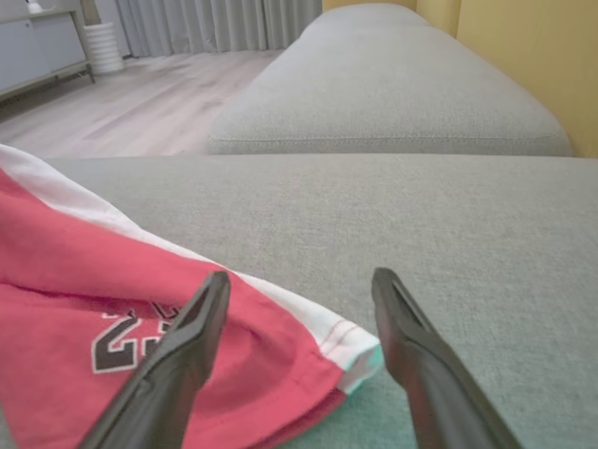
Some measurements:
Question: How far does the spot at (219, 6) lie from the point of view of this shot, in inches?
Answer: 131.2

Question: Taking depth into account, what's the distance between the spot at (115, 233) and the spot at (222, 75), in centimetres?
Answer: 263.6

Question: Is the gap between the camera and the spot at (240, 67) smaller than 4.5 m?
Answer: Yep

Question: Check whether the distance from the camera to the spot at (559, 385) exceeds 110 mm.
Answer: Yep

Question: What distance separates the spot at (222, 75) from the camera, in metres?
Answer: 2.569

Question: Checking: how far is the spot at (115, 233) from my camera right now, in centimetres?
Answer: 19.1

